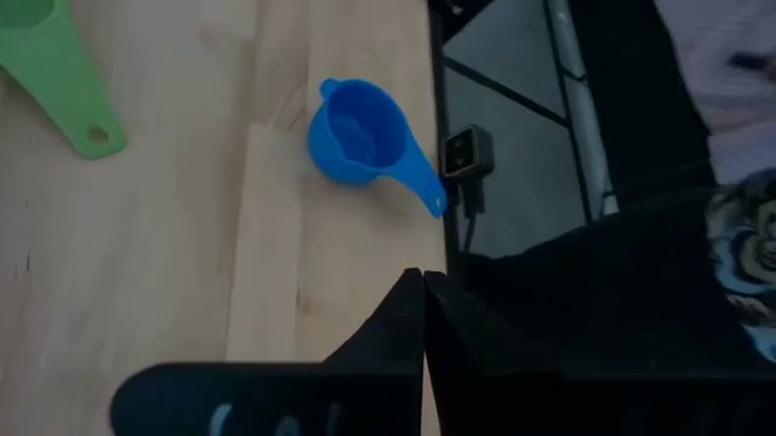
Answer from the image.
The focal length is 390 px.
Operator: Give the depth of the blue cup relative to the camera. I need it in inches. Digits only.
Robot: 14.3
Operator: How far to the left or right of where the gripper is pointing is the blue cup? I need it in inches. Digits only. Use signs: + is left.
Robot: 1.5
